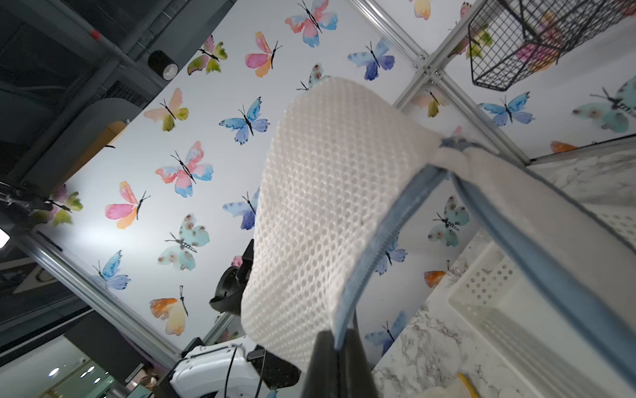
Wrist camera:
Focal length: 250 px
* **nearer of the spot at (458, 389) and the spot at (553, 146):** the spot at (458, 389)
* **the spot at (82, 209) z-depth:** 69.0 cm
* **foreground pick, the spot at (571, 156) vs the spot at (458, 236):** the spot at (571, 156)
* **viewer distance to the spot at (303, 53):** 74.8 cm
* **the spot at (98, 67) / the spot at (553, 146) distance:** 248.4 cm
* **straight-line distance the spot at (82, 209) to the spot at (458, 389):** 95.0 cm
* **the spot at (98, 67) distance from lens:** 177.6 cm
